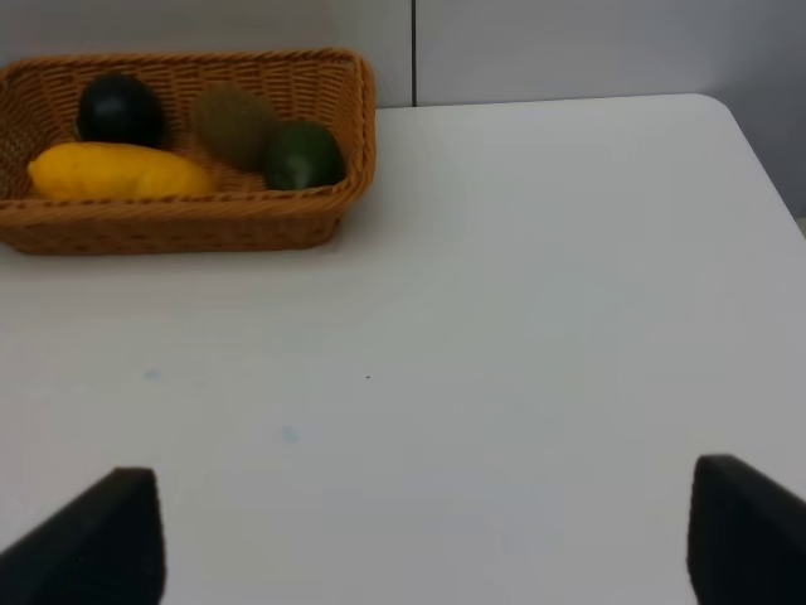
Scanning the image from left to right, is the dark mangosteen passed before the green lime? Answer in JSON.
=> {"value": "yes"}
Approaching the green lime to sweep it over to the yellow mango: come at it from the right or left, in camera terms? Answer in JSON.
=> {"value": "right"}
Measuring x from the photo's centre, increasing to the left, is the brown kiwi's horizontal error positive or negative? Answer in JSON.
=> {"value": "positive"}
